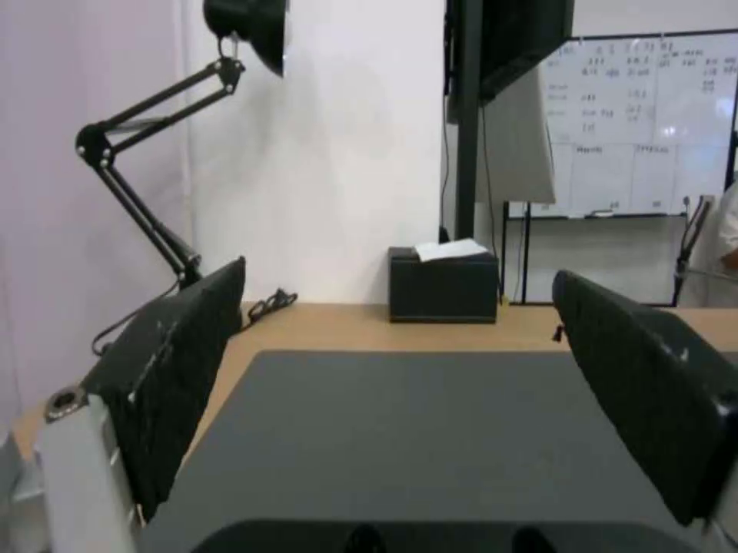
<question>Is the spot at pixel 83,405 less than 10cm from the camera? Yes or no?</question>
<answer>Yes.</answer>
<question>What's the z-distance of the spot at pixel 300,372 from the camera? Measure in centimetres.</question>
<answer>51.4cm.</answer>
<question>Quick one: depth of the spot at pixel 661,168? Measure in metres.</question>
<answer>2.656m.</answer>
